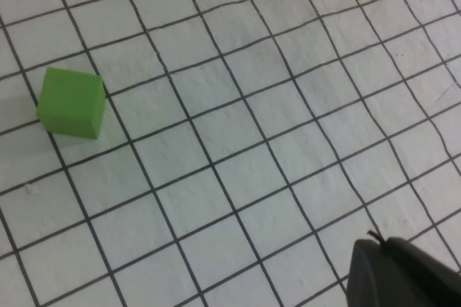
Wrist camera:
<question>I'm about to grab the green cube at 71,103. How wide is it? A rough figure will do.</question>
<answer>4 cm</answer>
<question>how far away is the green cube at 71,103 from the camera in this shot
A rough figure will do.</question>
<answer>26 cm</answer>
